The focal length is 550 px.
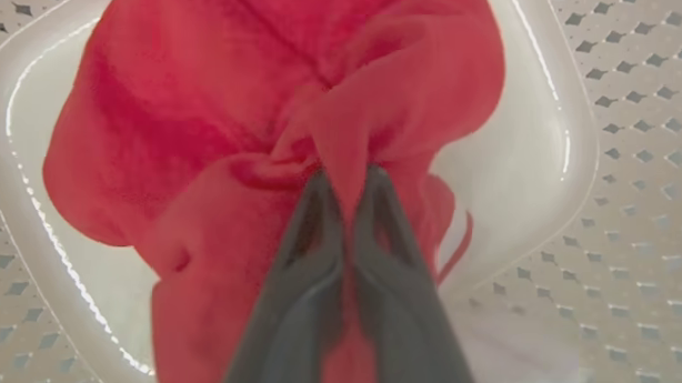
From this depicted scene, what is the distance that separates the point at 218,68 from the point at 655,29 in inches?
6.23

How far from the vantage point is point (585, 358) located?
6.93 inches

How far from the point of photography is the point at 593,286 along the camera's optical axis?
0.204 meters

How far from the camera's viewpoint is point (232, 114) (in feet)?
0.604

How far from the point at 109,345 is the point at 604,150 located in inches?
9.33

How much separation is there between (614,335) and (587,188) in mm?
89

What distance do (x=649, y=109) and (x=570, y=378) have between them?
0.111 meters

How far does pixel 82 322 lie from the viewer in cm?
24.7

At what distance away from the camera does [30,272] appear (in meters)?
0.234

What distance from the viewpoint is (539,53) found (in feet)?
0.811

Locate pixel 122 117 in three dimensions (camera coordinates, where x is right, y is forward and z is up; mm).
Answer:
(-77, 195, 27)

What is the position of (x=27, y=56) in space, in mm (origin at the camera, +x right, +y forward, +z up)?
(-137, 239, 59)

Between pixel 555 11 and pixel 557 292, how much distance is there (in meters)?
0.121

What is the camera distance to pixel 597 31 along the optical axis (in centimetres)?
21.9

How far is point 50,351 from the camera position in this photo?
225 mm

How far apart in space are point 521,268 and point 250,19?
6.08 inches

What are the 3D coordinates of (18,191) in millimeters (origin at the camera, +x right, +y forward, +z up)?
(-137, 238, 0)

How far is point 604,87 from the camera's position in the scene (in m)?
0.229
